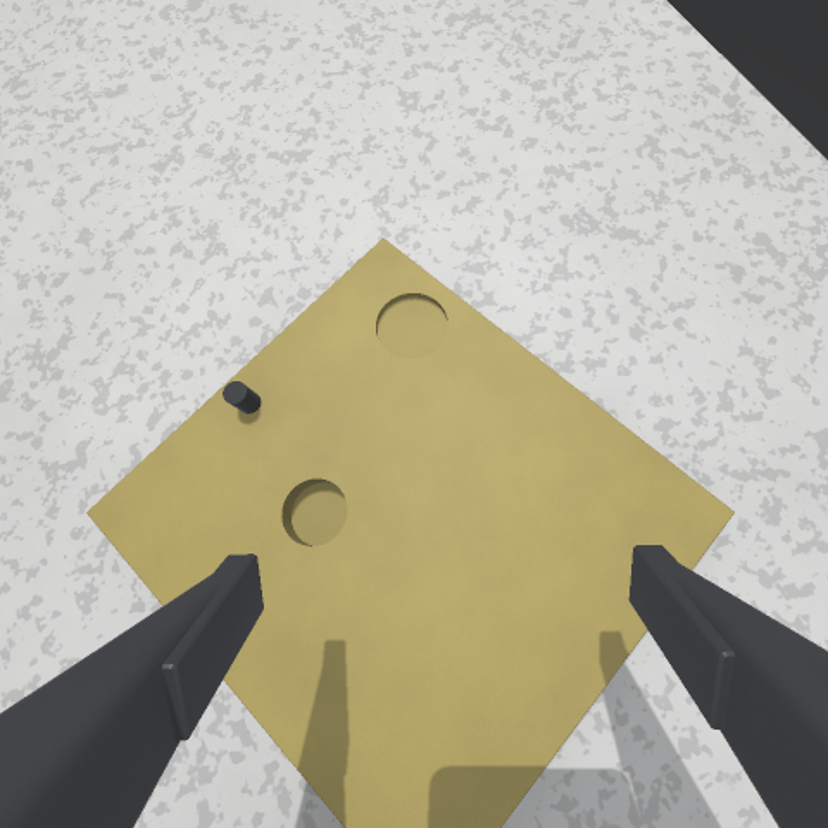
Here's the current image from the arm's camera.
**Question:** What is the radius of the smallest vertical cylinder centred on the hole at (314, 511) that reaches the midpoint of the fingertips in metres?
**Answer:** 0.060 meters.

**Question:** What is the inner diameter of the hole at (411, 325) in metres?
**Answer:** 0.033 meters.

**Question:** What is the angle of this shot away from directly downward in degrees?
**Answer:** 17°.

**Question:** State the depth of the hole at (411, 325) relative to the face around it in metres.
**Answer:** 0.004 meters.

